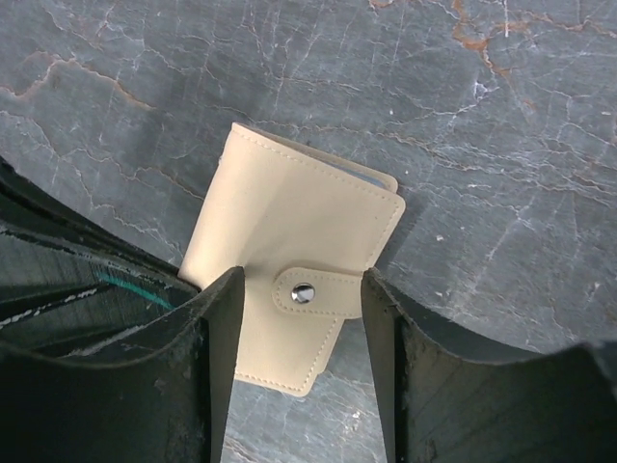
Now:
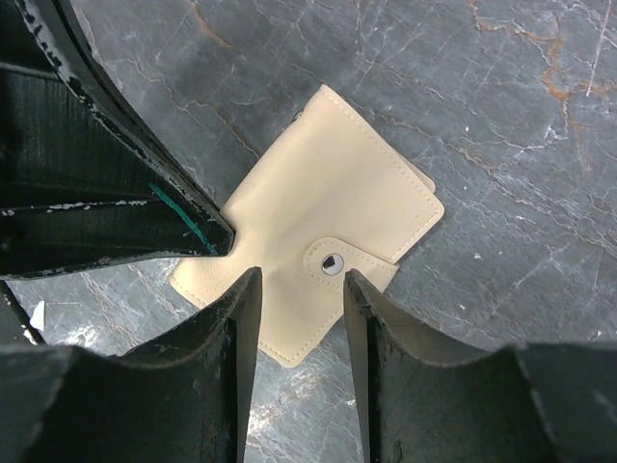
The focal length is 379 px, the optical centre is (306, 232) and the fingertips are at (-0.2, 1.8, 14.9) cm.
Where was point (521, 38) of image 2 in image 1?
[419, 2]
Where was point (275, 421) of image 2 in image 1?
[291, 447]
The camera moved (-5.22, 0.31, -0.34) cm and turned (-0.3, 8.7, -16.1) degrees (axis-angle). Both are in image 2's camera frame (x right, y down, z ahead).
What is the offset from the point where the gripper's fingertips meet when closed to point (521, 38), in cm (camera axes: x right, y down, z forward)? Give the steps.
In image 1: (419, 2)
Lens distortion: small
Without the rotation = (419, 2) rotated by (0.3, -8.7, 16.1) degrees = (416, 40)
Disparity in x = 416 − 521 = -105 px
Pixels from centre = 416 − 306 = 110 px
Depth = (focal length × move right − pixels from centre × move ahead) ÷ disparity = (379 × (-5.22) − 110 × (-0.34)) ÷ (-105) = (-1978.38 − (-37.4)) ÷ (-105) = -1940.98 ÷ (-105) = 18.5 cm
Right of the camera ≈ 10.6 cm
Down from the camera ≈ -9.6 cm
Offset = (right, down, depth) − fingertips = (10.6, -9.6, 18.5) − (-0.2, 1.8, 14.9) = (10.8, -11.4, 3.6) cm
Between the fingers? no
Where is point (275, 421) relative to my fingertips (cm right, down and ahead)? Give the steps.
In image 1: (291, 447)
Lens distortion: small
Without the rotation = (291, 447) rotated by (0.3, -8.7, 16.1) degrees = (172, 430)
Disparity in x = 172 − 275 = -103 px
Pixels from centre = 172 − 306 = -134 px
Depth = (focal length × move right − pixels from centre × move ahead) ÷ disparity = (379 × (-5.22) − (-134) × (-0.34)) ÷ (-103) = (-1978.38 − 45.56) ÷ (-103) = -2023.94 ÷ (-103) = 19.6 cm
Right of the camera = (x − centre x) × depth ÷ focal length = (275 − 306) × 19.6 ÷ 379 = -1.6 cm
Down from the camera = (y − centre y) × depth ÷ focal length = (421 − 232) × 19.6 ÷ 379 = 9.8 cm
Offset = (right, down, depth) − fingertips = (-1.6, 9.8, 19.6) − (-0.2, 1.8, 14.9) = (-1.4, 8.0, 4.7) cm
Between the fingers? no
